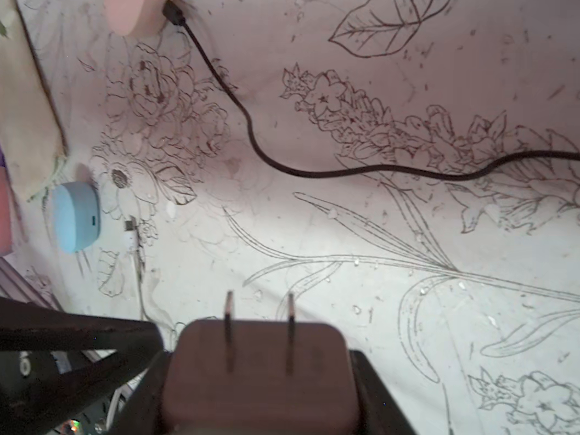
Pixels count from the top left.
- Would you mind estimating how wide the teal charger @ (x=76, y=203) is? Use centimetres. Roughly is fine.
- 4 cm.
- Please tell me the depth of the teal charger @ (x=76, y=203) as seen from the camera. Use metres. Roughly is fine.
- 0.32 m.
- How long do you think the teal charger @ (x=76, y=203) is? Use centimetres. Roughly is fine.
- 6 cm.
